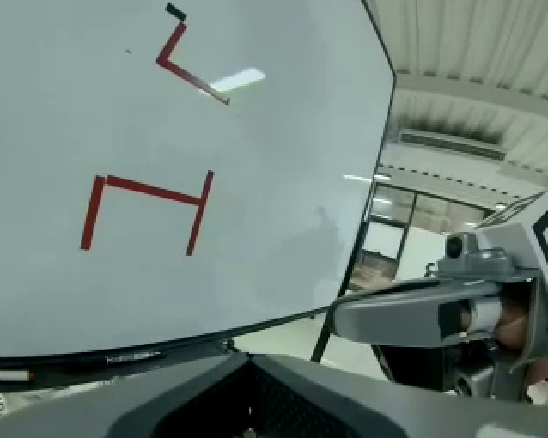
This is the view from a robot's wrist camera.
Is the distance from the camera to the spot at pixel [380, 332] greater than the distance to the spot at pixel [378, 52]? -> No.
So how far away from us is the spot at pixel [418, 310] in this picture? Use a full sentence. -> The depth of the spot at pixel [418, 310] is 5.4 inches.
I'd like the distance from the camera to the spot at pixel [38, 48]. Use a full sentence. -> The spot at pixel [38, 48] has a depth from the camera of 6.0 inches.
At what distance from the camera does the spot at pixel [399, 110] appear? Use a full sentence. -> The range from the camera to the spot at pixel [399, 110] is 119.7 inches.
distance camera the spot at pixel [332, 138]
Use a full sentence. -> The spot at pixel [332, 138] sits 23.3 inches from the camera.
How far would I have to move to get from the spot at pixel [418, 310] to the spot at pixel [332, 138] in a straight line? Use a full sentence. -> The straight-line distance between the spot at pixel [418, 310] and the spot at pixel [332, 138] is 20.4 inches.
